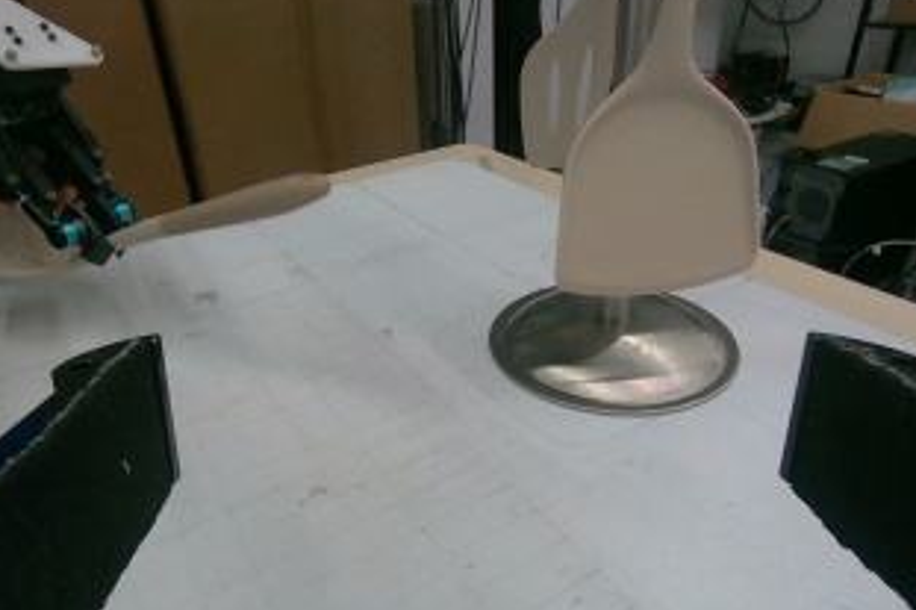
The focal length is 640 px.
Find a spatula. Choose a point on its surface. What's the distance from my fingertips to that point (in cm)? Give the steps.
Where the fingertips would meet: at (460, 369), depth ≈ 11.2 cm
Spatula: at (658, 187), depth ≈ 29.4 cm
Forward = object depth - fingertip depth = 29.4 - 11.2 = 18.2 cm
Right of the fingertips ≈ 10.6 cm
Down from the fingertips ≈ -7.3 cm
Distance = √(forward² + right² + down²) = √(18.2² + 10.6² + (-7.3)²) = 22.3 cm
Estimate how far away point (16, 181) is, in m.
0.384
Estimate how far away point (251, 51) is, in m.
1.796
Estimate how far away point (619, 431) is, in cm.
32.9
